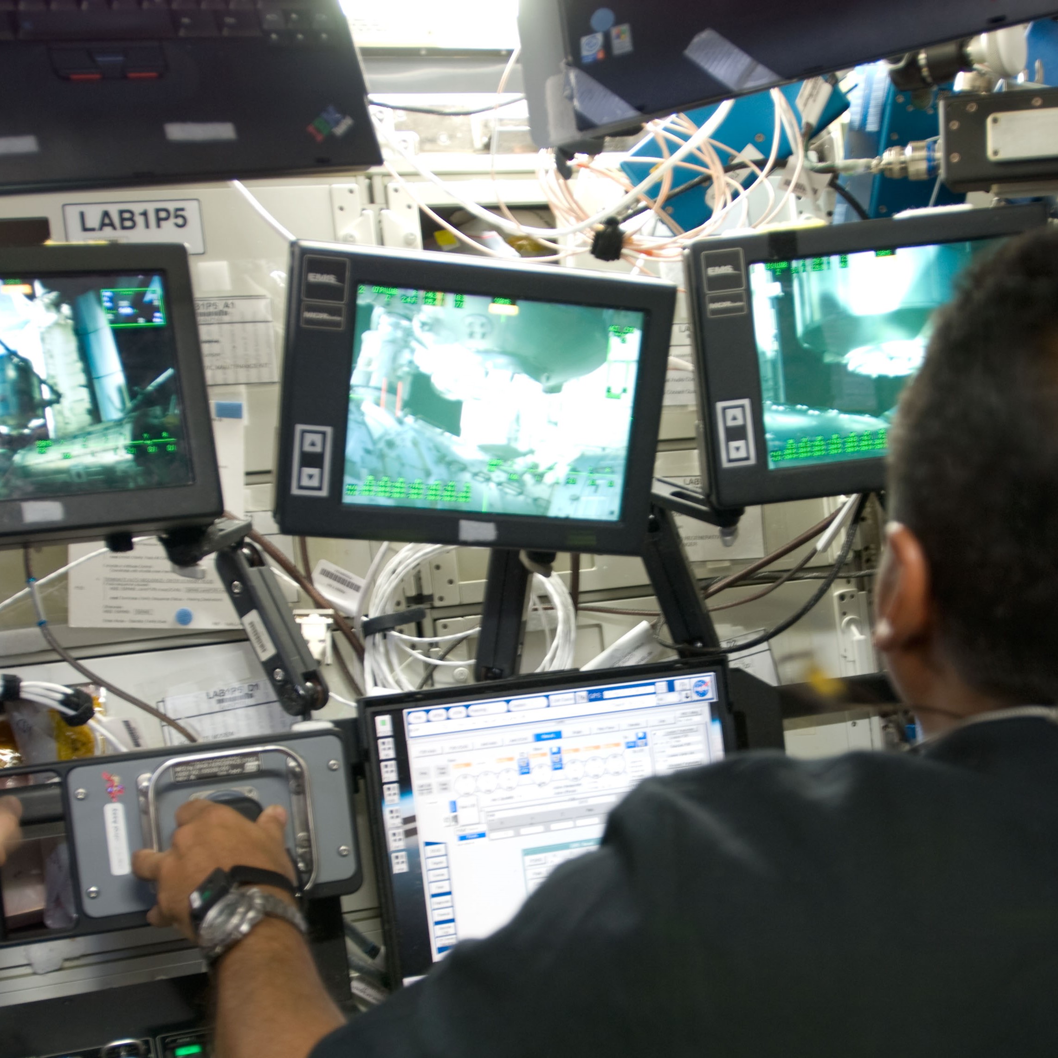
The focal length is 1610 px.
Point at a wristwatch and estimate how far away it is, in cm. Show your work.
Position in the image: (241, 920)
Opposite edges: (198, 935), (294, 905)
Apparent size = √((294 − 198)² + (935 − 905)²) = 101 px
Real size ≈ 6.2 cm
Distance from the camera = focal length × real size / apparent size = 1610 × 6.2 / 101 = 98.8 cm
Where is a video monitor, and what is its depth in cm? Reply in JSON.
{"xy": [1, 396], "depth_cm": 110.4}
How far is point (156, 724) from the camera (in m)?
1.303
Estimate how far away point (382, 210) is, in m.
1.353
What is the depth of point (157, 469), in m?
1.139
